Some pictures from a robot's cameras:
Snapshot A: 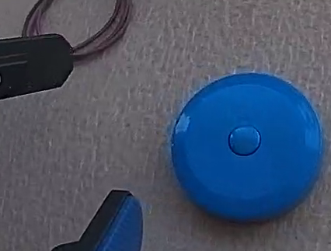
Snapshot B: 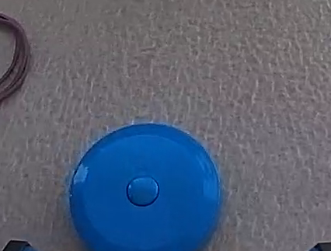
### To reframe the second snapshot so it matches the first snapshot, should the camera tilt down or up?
Down

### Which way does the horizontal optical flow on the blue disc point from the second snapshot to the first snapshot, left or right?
Right

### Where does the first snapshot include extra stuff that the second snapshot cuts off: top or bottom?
Bottom

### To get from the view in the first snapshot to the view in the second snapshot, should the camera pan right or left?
Right

